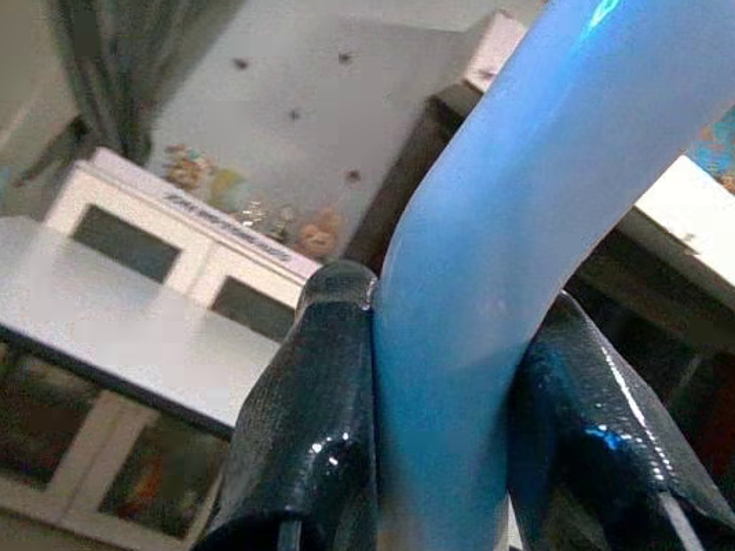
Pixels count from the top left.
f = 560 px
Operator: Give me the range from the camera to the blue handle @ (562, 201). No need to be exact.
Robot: 6 centimetres.
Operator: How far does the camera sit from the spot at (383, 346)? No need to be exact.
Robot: 7 centimetres.
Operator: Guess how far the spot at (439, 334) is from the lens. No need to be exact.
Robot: 7 centimetres.
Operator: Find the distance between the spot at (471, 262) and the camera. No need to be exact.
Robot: 6 centimetres.
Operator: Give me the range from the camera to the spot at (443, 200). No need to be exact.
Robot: 6 centimetres.
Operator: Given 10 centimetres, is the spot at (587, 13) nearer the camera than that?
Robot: Yes.
